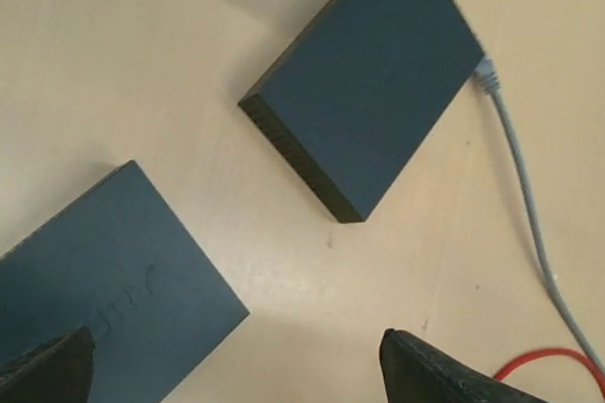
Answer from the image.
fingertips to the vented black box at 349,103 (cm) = 20
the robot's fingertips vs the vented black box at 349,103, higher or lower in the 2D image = lower
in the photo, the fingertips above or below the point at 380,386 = above
